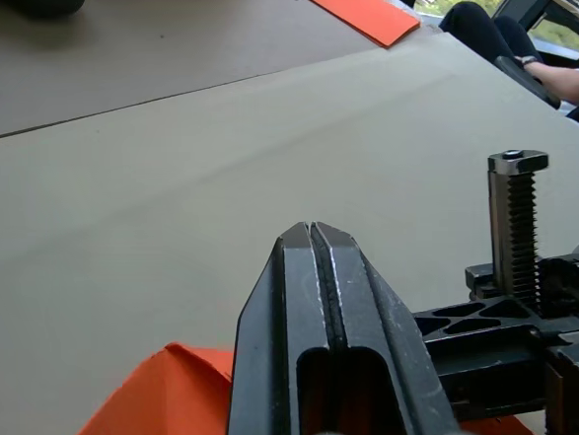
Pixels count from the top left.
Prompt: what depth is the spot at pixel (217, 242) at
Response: Approximately 16.3 centimetres.

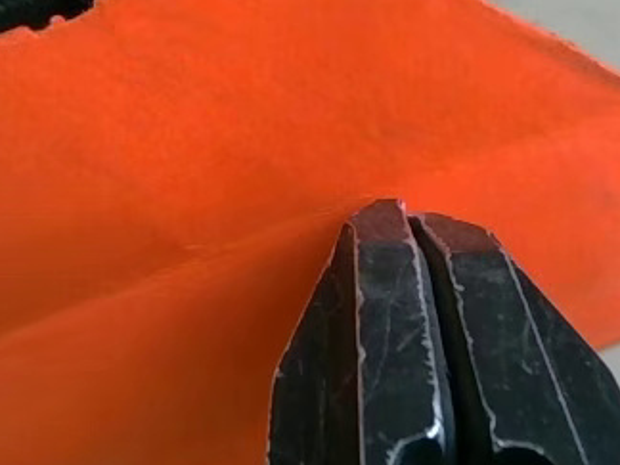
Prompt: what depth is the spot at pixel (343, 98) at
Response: Approximately 11.4 centimetres.

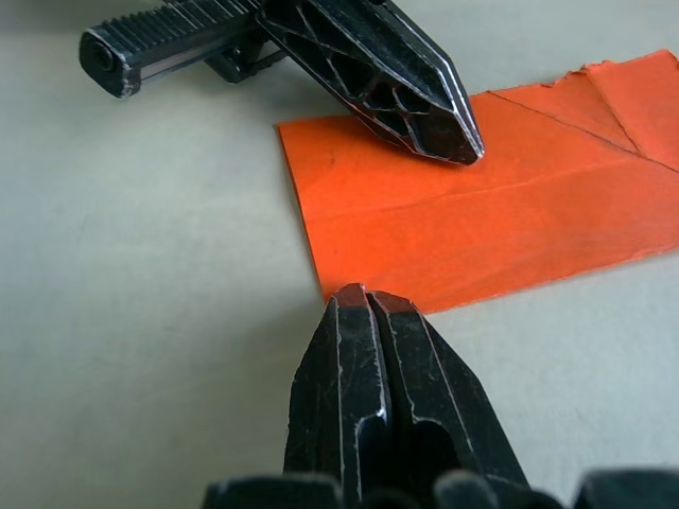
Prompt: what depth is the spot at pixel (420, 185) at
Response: Approximately 12.5 centimetres.

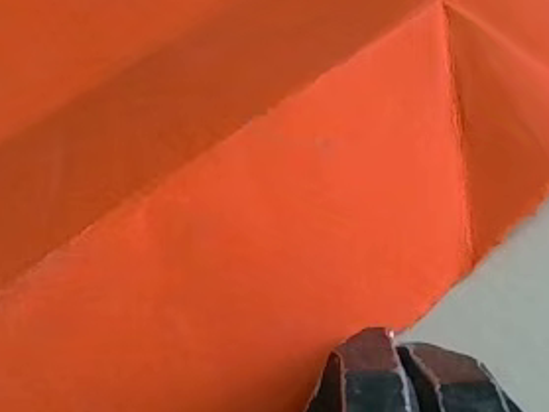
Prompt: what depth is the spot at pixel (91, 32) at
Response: Approximately 14.4 centimetres.

